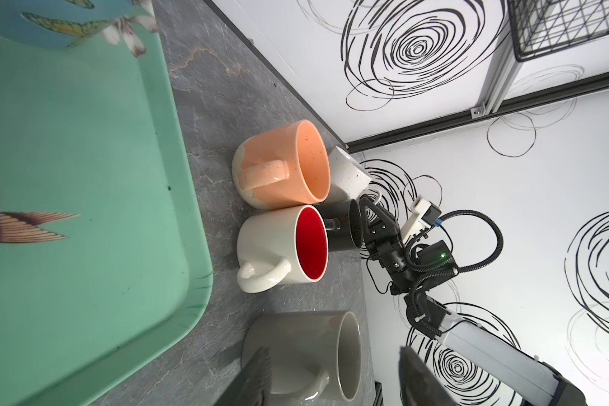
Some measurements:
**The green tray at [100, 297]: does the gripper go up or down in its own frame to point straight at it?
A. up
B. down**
B

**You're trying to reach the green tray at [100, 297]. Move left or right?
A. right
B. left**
B

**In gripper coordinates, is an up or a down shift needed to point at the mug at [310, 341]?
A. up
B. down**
B

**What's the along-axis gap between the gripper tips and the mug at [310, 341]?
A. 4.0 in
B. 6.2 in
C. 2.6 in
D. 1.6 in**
A

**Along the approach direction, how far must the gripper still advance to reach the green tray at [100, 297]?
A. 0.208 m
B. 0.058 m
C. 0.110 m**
B

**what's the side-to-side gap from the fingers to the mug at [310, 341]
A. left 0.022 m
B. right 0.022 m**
A

